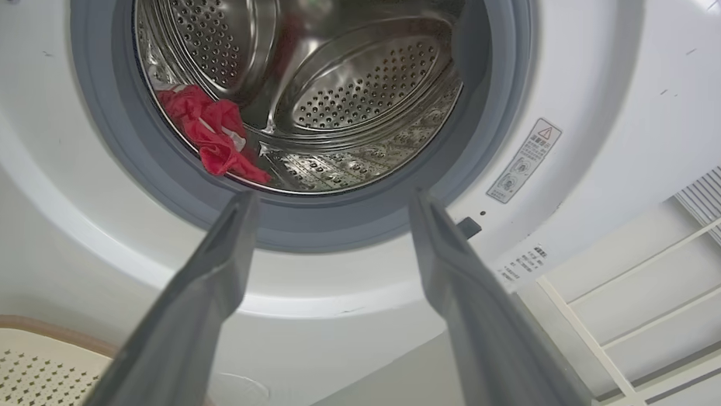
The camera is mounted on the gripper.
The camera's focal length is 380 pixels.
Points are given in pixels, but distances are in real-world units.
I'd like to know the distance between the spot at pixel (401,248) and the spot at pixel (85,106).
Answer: 31.2 cm
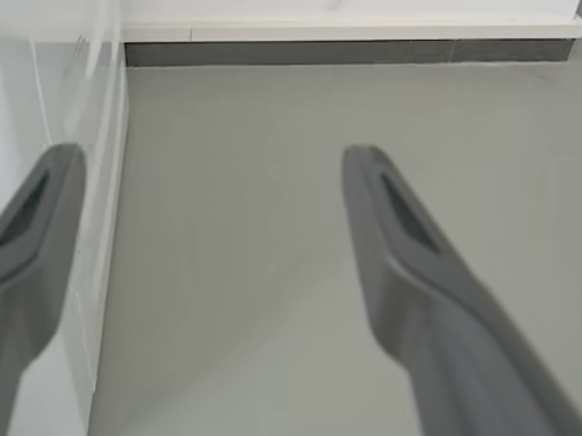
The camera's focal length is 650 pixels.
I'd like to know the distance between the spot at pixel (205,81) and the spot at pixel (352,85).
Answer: 21.9 cm
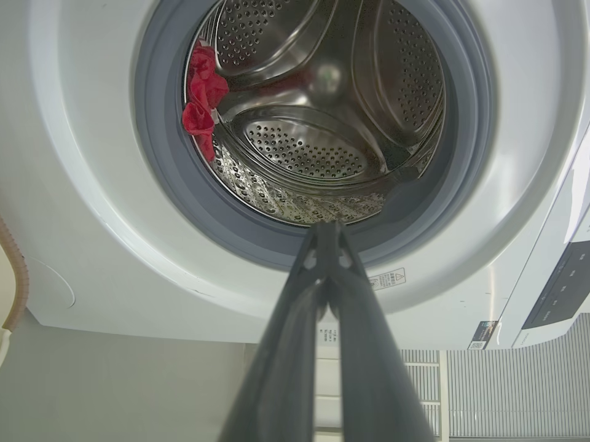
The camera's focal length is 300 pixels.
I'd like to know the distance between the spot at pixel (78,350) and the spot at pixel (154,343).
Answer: 24.6 cm
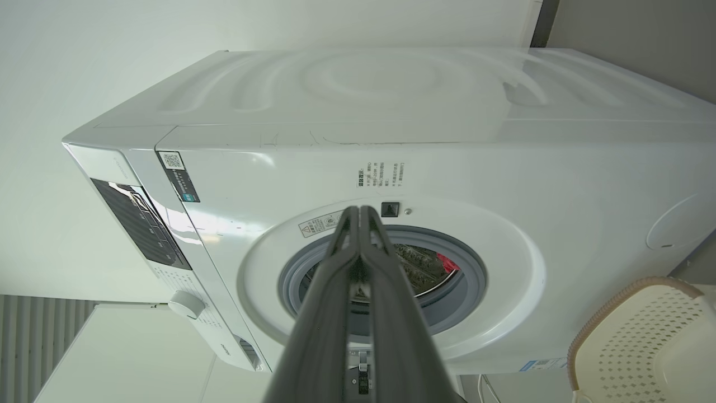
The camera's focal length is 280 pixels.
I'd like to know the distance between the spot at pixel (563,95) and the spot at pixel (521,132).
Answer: 16.5 cm
